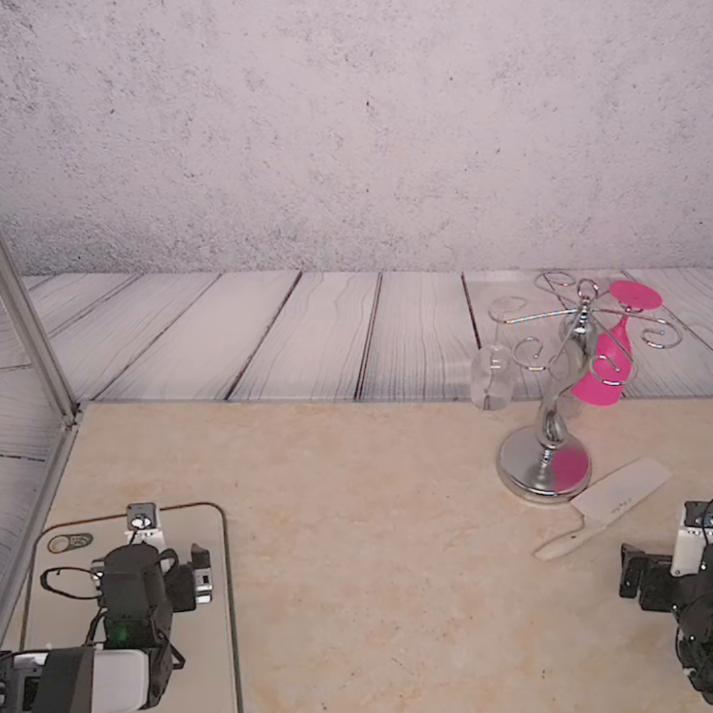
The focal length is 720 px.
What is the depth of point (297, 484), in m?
1.122
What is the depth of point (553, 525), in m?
1.080
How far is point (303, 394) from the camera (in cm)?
126.4
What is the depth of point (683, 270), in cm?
108.1
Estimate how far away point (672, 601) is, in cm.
84.4
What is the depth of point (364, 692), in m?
0.912
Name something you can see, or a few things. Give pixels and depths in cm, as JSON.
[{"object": "chrome cup holder stand", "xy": [545, 464], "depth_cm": 113.1}, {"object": "clear plastic cup", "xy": [491, 375], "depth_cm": 108.7}, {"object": "pink plastic cup", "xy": [614, 356], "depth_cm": 102.6}]
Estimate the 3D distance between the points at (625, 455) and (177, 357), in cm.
75.4
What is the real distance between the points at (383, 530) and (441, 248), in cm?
42.5
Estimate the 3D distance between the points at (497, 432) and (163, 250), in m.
0.595
